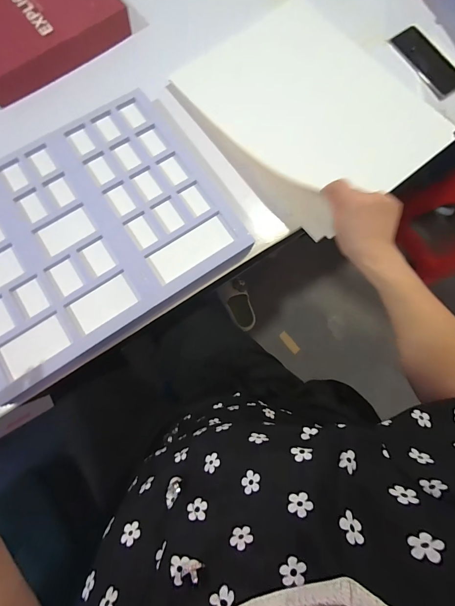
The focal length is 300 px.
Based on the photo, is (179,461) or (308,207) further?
(308,207)

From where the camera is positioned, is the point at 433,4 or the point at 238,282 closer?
the point at 433,4

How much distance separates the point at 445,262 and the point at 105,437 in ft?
4.890

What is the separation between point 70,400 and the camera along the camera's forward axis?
53.9 cm

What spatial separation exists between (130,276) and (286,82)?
550 mm

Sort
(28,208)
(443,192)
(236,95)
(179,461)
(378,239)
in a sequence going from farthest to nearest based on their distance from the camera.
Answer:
(443,192) → (236,95) → (28,208) → (378,239) → (179,461)

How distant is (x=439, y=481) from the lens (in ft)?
0.723

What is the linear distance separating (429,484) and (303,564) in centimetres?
9.5

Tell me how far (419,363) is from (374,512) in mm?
235

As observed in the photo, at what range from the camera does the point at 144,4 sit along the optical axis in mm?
539

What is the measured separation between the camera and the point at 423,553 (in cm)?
18.2

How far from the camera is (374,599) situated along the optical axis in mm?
174

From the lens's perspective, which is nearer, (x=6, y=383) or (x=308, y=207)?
(x=6, y=383)

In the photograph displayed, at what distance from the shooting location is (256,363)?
0.544 meters

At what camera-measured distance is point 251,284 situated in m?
1.288

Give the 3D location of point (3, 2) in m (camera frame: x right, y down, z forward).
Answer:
(-0.419, -0.564, 0.449)

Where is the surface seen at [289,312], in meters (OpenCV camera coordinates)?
(0.258, 0.022, 1.337)

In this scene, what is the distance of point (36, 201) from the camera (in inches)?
17.03

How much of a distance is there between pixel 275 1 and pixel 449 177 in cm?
74.5

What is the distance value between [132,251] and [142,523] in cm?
32.0

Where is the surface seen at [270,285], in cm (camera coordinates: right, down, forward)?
(17.5, -9.1, 130.4)

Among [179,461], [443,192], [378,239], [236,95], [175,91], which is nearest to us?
[179,461]

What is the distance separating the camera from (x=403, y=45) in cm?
61.1
